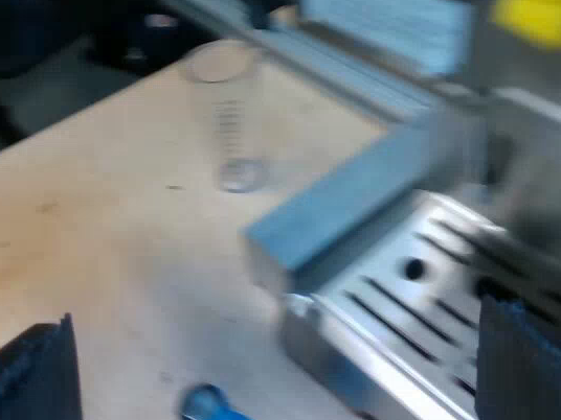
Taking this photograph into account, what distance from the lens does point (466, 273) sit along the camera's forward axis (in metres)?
0.37

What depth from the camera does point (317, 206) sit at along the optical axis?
1.412 feet

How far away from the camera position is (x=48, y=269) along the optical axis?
48.7 cm

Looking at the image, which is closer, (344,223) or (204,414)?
(204,414)

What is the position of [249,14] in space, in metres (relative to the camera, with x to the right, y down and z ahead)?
(-0.031, -0.195, 0.639)

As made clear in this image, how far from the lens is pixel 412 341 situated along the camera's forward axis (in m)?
0.35

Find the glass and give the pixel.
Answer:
(229,122)

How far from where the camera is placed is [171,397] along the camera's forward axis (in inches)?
15.73

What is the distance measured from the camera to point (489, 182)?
0.37 meters

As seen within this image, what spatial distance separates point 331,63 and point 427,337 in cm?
31.4

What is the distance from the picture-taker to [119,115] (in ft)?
2.02

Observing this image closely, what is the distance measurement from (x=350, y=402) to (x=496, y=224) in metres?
0.14

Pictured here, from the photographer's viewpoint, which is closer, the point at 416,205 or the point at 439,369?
the point at 439,369

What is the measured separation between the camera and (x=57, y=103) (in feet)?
6.30

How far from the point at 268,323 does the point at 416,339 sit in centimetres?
11.6

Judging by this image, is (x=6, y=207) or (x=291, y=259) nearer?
(x=291, y=259)

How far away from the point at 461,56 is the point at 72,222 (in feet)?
1.30

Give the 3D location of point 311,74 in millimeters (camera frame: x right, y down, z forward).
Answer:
(29, -127, 600)
